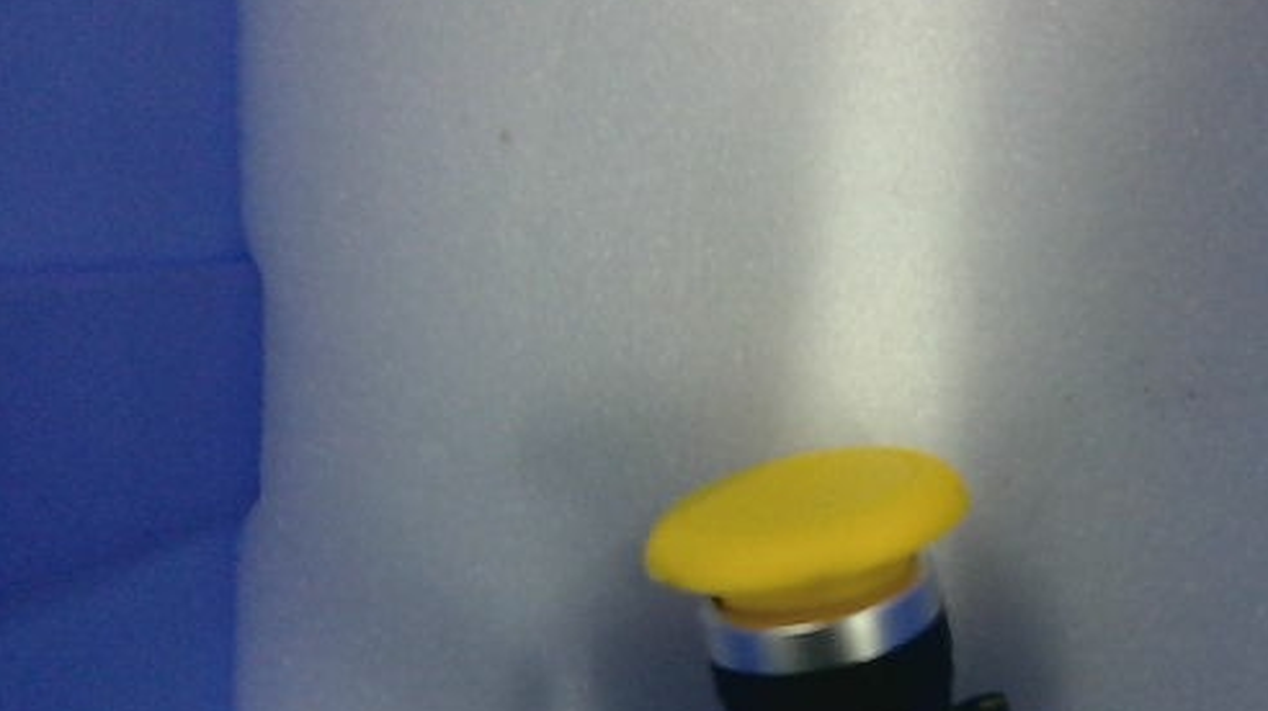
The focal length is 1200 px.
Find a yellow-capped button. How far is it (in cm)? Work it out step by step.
Position in the image: (805, 537)
Opposite edges: (655, 578), (963, 494)
Size in the image = √((963 − 655)² + (578 − 494)²) = 319 px
True size ≈ 4.0 cm
Distance from the camera = focal length × true size / size in the image = 1200 × 4.0 / 319 = 15.0 cm
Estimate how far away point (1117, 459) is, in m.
0.163
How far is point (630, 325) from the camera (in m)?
0.161
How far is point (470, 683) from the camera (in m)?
0.169
